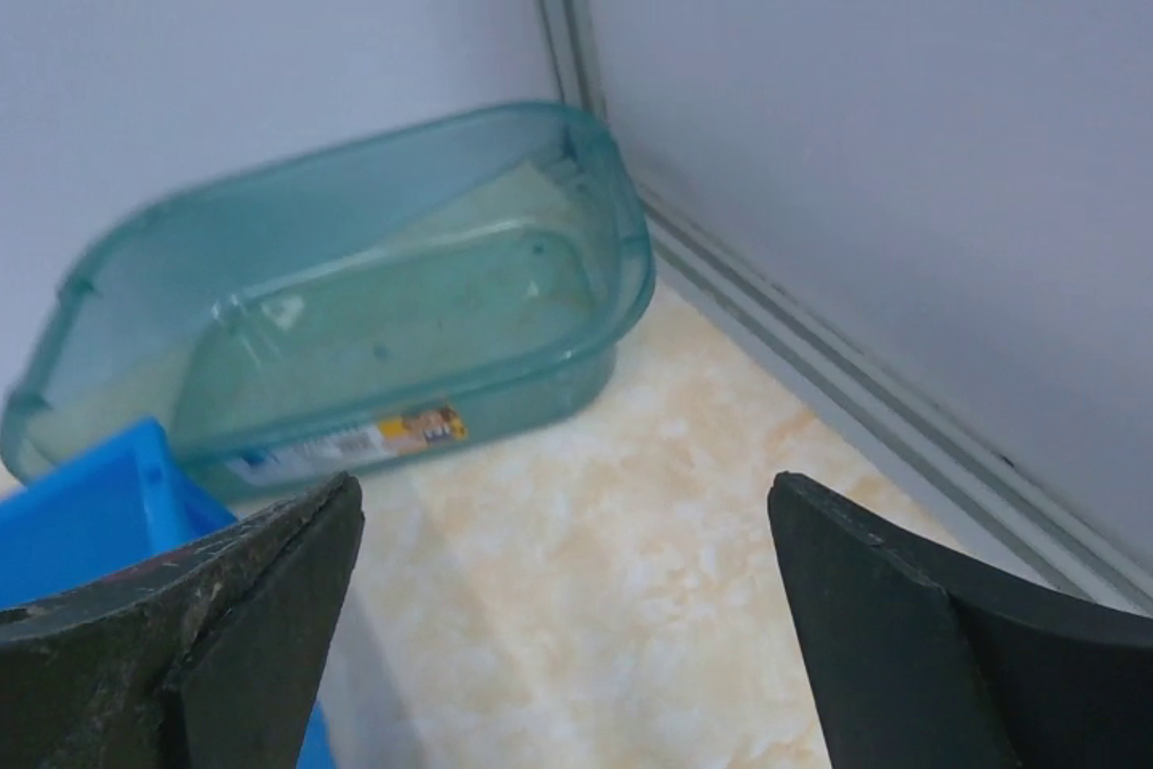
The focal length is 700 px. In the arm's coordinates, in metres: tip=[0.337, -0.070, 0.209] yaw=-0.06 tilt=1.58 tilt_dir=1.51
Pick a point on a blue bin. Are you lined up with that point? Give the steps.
Blue bin: at (112, 511)
Going straight down, the gripper lands at: (670, 731)
Error right in the picture: about -0.240 m
Error up in the picture: about 0.082 m
Picture right, in the arm's axes = (cos(yaw), sin(yaw)) = (cos(-0.06), sin(-0.06)) = (0.998, -0.060)
Picture up, in the arm's axes = (-sin(yaw), cos(yaw)) = (0.060, 0.998)
Move = error right * picture right + error up * picture up = -0.240 * (0.998, -0.060) + 0.082 * (0.060, 0.998) = (-0.235, 0.096) m
Target = tip + move = (0.337, -0.070) + (-0.235, 0.096) = (0.102, 0.026) m
Length of the move = sqrt((-0.235)^2 + 0.096^2) = 0.254 m
Lined up (within 0.02 m)? 0.254 >= 0.02, so no
